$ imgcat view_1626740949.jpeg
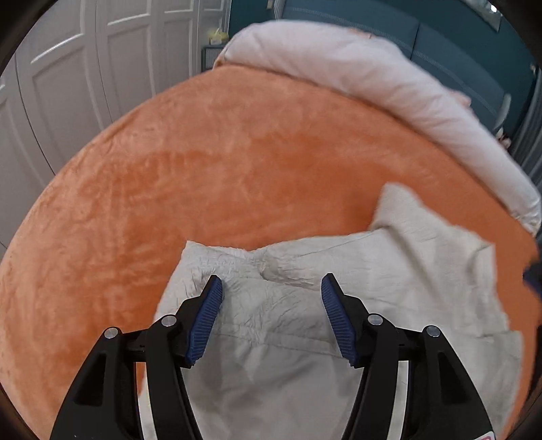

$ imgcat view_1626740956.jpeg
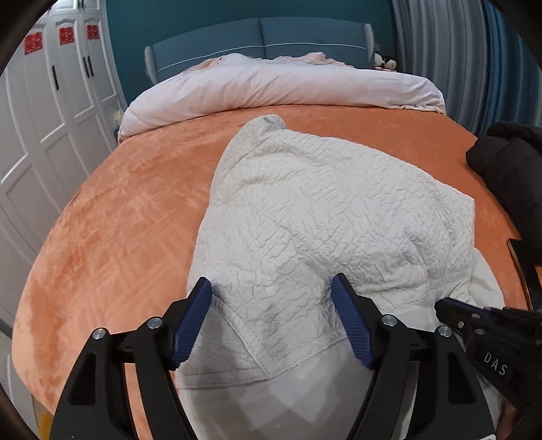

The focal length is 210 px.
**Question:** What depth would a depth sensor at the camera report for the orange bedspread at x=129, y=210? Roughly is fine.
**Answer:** about 37 centimetres

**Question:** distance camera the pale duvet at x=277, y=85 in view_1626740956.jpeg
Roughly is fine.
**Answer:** about 70 centimetres

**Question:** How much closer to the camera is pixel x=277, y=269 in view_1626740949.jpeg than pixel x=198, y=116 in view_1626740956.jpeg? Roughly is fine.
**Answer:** 65 centimetres

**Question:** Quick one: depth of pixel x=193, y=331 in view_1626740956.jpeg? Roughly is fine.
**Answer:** about 8 centimetres

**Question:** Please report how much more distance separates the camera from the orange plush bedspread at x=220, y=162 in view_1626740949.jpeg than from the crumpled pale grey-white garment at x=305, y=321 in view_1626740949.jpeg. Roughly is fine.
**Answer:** about 13 centimetres

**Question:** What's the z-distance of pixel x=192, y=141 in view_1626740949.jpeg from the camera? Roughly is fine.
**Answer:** about 28 centimetres

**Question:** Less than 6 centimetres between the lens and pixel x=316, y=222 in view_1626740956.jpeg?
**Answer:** no

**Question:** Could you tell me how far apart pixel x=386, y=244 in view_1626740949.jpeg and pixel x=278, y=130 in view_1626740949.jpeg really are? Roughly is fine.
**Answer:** about 25 centimetres

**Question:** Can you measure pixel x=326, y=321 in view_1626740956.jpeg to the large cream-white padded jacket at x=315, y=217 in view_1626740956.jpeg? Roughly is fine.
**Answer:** about 7 centimetres

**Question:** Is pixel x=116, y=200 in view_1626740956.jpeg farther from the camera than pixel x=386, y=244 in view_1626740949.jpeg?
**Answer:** yes

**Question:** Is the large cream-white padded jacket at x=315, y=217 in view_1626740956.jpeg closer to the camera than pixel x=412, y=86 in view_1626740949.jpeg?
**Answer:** yes

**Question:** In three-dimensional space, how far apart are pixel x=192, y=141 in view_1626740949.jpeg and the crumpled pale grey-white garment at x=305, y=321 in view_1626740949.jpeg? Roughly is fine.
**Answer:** about 28 centimetres

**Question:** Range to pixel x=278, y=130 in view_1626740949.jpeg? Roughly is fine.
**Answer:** about 33 centimetres

